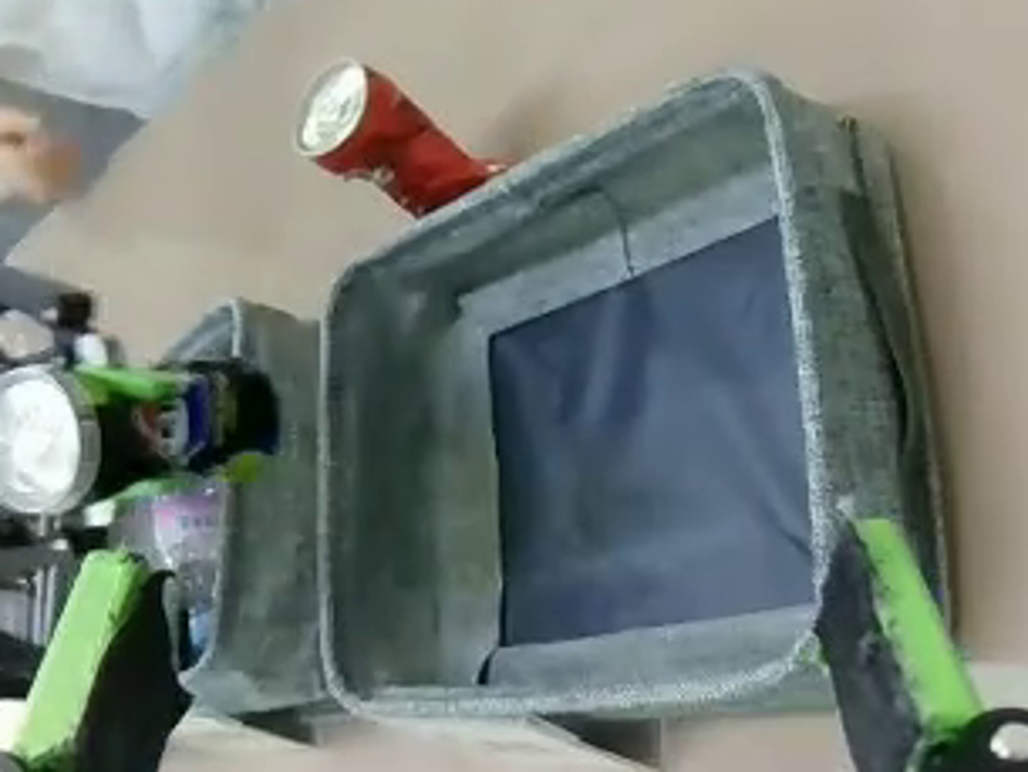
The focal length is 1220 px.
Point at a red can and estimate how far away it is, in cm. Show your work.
Pixel: (365, 129)
Opposite edges: (364, 176), (420, 109)
Size in pixels = √((420 − 364)² + (176 − 109)²) = 87 px
True size ≈ 4.3 cm
Distance from the camera = focal length × true size / size in pixels = 1220 × 4.3 / 87 = 60.3 cm
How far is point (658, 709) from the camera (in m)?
0.42
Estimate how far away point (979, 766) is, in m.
0.09
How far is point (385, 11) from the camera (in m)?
0.80
